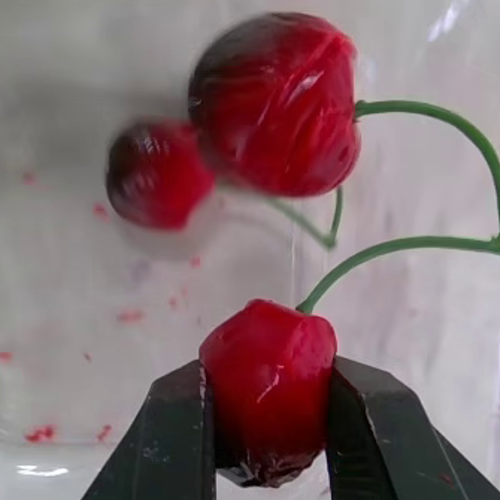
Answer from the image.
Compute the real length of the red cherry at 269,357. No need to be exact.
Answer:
It measures roughly 28 millimeters.
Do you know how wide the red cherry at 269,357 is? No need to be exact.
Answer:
Somewhere near 18 millimeters.
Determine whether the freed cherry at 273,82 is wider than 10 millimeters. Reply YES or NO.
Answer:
YES.
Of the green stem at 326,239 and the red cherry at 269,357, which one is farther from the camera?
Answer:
The green stem is further.
